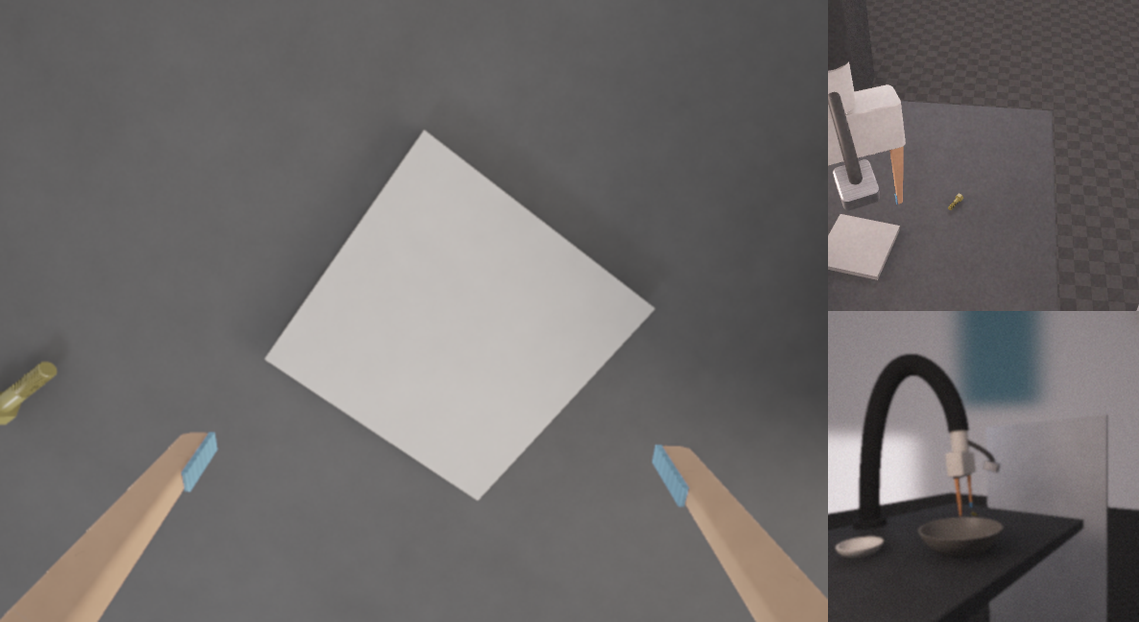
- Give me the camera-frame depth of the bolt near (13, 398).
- 16.9cm.
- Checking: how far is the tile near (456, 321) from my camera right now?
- 15.3cm.
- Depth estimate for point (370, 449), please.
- 17.6cm.
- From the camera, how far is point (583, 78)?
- 13.7cm.
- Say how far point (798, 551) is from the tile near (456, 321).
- 14.7cm.
